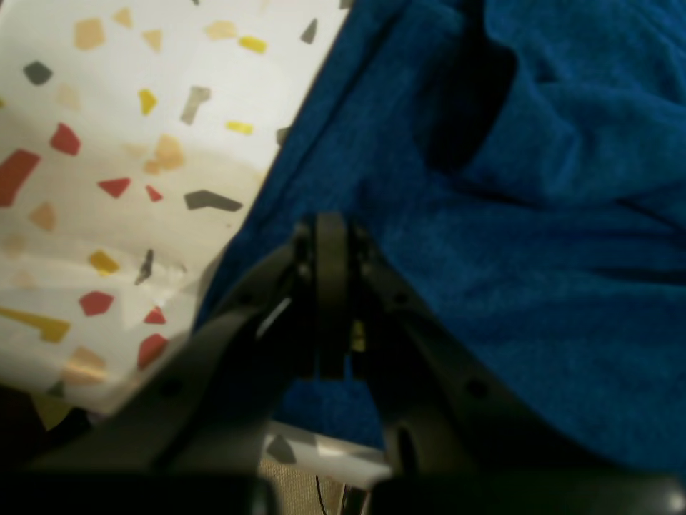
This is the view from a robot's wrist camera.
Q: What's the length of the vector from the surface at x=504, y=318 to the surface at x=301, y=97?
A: Approximately 4.5 inches
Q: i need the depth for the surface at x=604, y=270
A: Approximately 6.2 inches
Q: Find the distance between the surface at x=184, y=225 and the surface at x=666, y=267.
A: Approximately 7.4 inches
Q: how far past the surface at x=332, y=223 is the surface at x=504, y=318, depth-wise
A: Approximately 1.6 inches
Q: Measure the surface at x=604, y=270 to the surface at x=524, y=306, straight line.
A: Approximately 1.5 inches
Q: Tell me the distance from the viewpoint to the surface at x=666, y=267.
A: Approximately 6.3 inches
